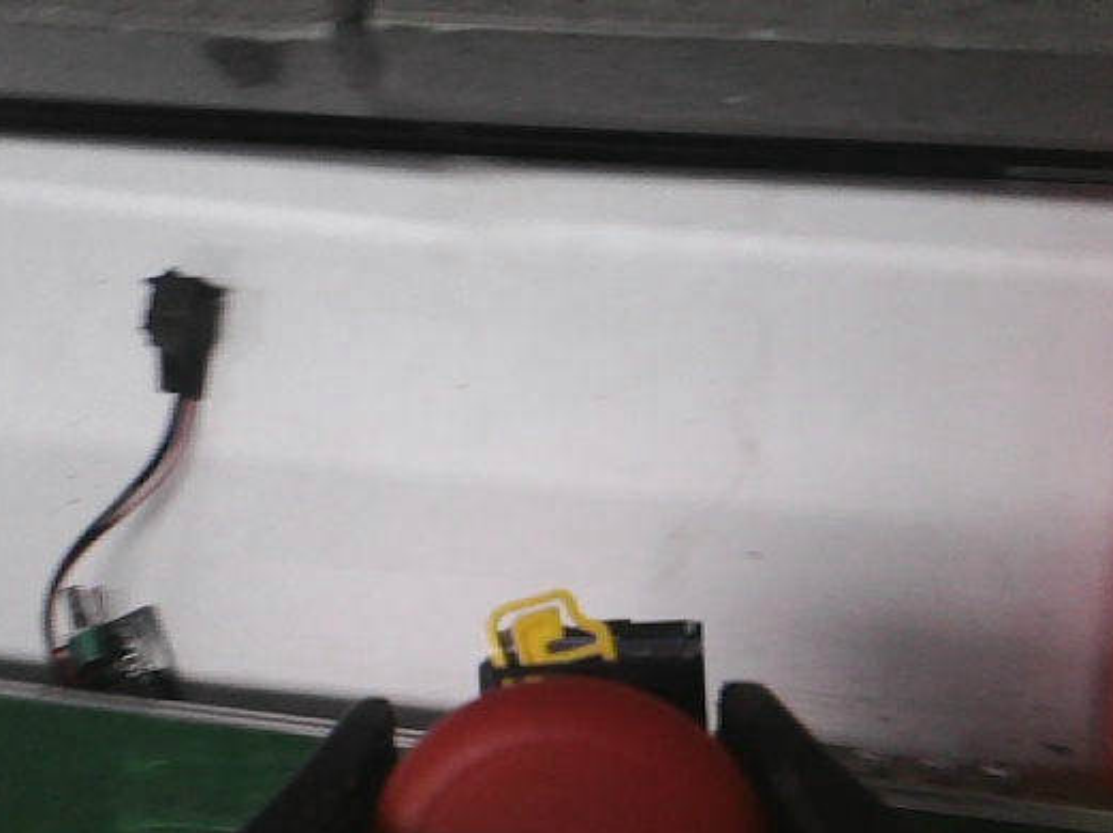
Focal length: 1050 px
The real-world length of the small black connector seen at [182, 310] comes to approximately 4 cm.
